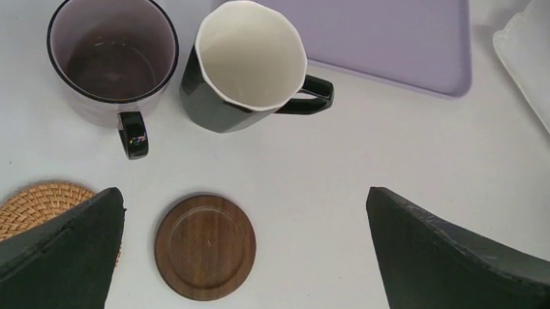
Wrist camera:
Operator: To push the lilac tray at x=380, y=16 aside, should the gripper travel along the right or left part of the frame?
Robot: Right
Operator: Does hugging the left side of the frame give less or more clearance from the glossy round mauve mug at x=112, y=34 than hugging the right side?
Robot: Less
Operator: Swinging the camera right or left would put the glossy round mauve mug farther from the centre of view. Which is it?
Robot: Right
